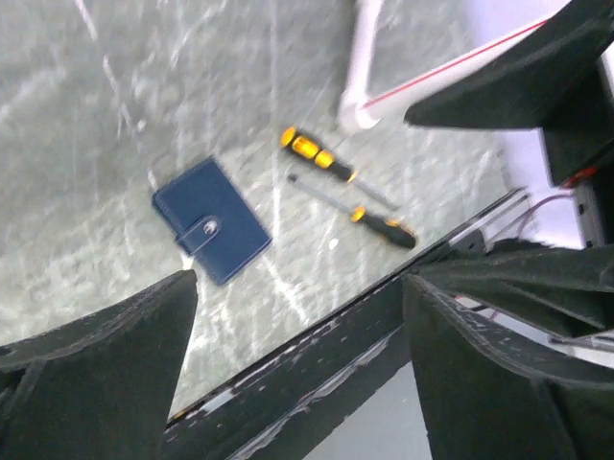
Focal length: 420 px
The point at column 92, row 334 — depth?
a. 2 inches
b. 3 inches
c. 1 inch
b. 3 inches
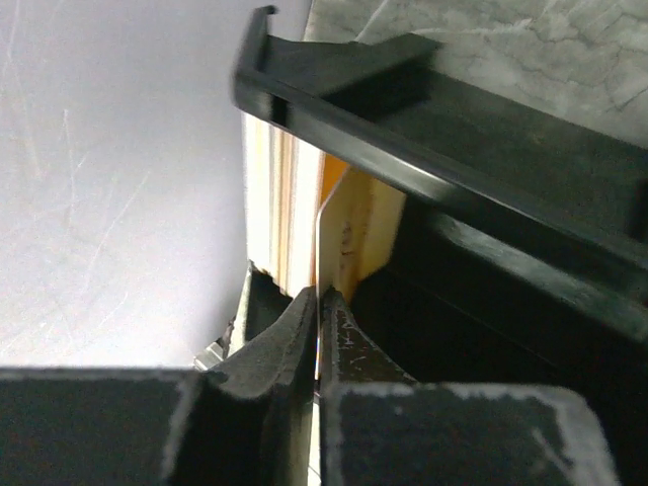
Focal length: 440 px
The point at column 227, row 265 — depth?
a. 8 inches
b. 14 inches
b. 14 inches
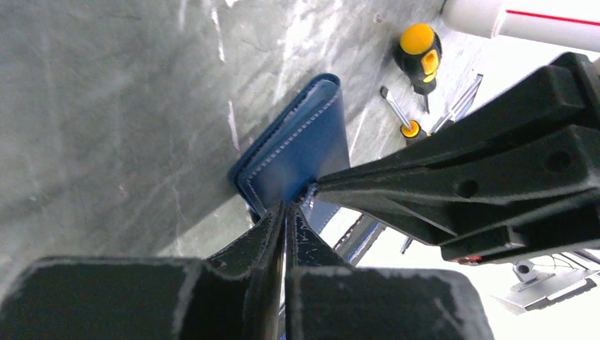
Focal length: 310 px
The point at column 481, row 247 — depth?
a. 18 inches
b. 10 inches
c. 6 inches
c. 6 inches
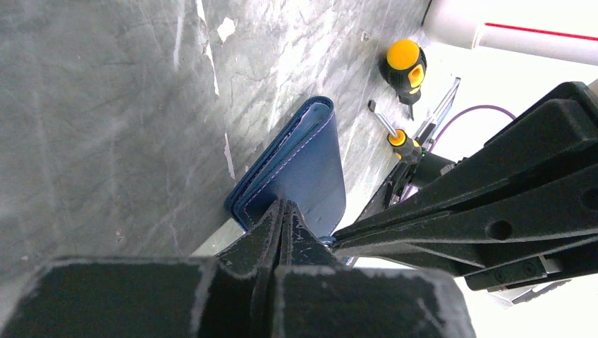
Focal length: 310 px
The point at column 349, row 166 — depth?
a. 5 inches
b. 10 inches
b. 10 inches
